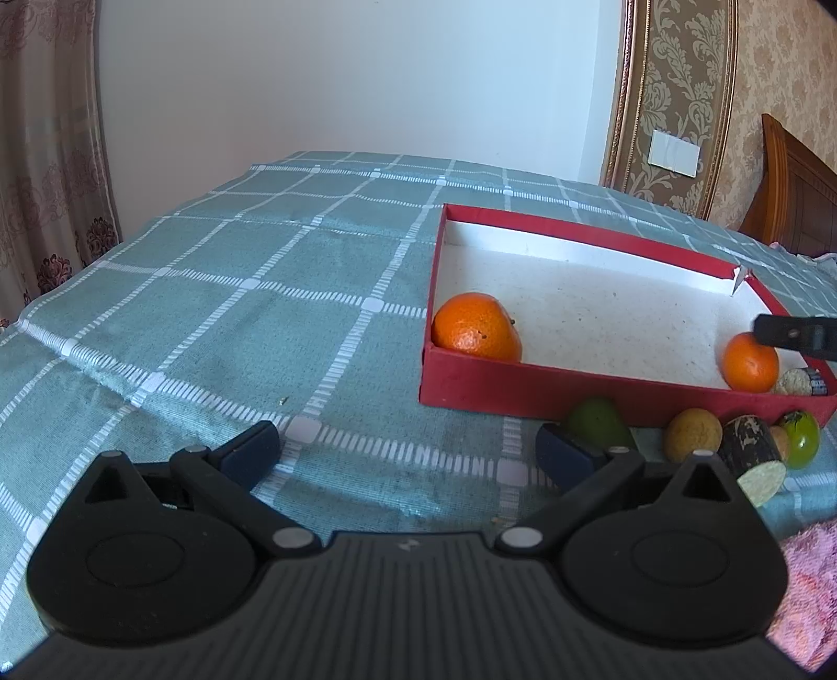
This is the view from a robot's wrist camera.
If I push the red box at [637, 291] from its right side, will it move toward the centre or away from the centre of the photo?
toward the centre

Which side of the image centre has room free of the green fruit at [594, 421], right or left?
left

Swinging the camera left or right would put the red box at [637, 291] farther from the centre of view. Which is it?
left

